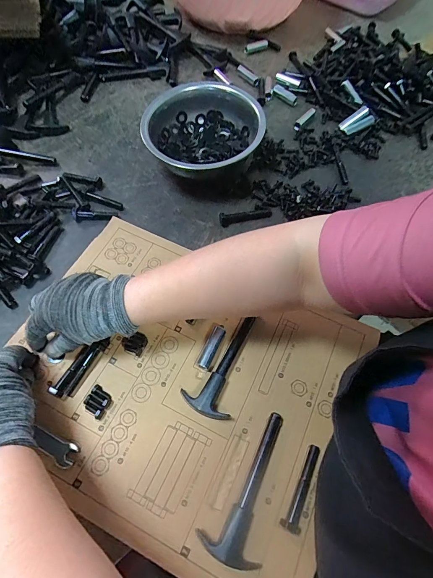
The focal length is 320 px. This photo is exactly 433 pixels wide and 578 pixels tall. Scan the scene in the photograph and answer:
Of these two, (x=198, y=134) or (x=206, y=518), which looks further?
(x=198, y=134)

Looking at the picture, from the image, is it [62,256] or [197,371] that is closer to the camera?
[197,371]

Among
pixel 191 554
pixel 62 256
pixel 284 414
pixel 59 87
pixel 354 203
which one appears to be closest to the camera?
pixel 191 554

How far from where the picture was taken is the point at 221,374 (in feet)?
1.119

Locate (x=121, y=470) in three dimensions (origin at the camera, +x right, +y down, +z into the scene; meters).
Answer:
(-0.092, 0.175, 0.310)

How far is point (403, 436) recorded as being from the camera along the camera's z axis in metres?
0.217

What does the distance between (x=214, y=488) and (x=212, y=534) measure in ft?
0.116

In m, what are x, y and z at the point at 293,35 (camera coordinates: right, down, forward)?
(0.169, -0.558, 0.706)

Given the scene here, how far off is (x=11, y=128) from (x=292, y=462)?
2.067ft

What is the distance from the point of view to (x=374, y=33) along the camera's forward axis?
72.2 cm

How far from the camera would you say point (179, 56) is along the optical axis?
25.62 inches

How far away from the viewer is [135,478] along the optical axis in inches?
12.09

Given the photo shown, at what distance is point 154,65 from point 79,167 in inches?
11.02

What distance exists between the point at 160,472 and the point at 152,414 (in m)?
0.054

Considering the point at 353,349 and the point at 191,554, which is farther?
the point at 353,349

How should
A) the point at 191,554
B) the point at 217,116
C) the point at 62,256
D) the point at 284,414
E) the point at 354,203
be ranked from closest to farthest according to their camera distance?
the point at 191,554 → the point at 284,414 → the point at 62,256 → the point at 354,203 → the point at 217,116

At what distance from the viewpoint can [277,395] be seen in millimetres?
347

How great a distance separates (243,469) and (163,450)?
3.20 inches

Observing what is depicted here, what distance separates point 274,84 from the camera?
61.2 cm

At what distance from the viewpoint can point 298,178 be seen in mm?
499

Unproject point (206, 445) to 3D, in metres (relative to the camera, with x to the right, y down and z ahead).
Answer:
(-0.010, 0.158, 0.323)

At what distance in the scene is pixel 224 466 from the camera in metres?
0.316

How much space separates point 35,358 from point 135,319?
0.133 meters
